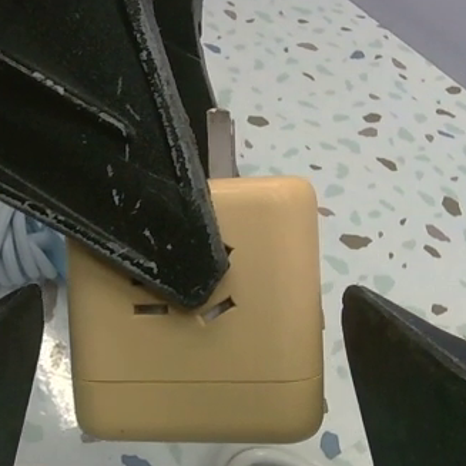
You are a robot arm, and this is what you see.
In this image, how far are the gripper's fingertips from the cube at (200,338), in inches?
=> 1.3 inches.
